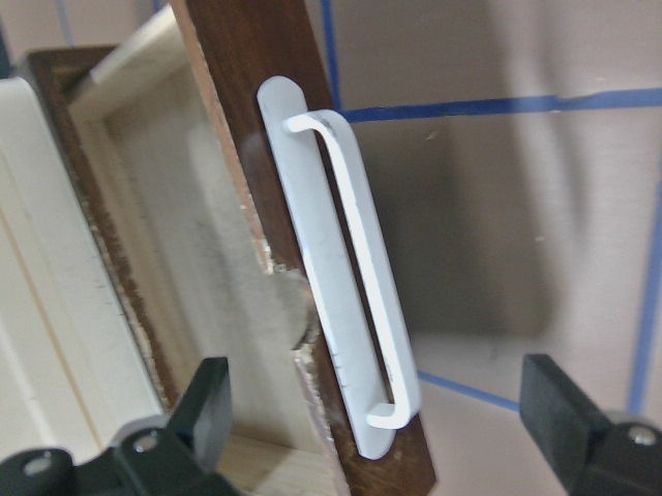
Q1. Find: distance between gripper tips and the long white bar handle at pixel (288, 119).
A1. ~118 millimeters.

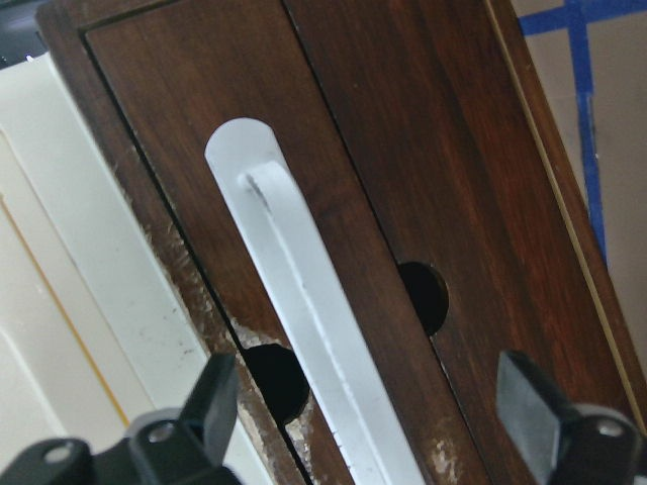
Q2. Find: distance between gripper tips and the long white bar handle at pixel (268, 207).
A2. ~62 millimeters.

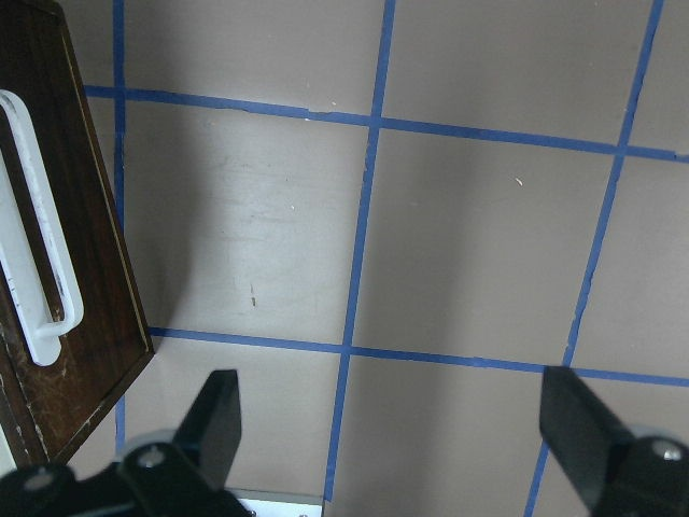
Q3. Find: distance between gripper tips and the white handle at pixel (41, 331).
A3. ~278 millimeters.

